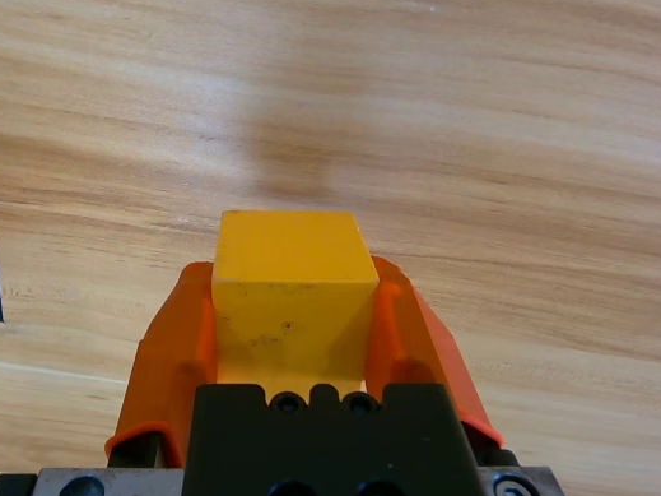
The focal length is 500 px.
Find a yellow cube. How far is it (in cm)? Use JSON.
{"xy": [294, 284], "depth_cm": 12.1}
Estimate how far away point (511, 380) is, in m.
0.248
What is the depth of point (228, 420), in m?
0.076
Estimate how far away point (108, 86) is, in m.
0.190
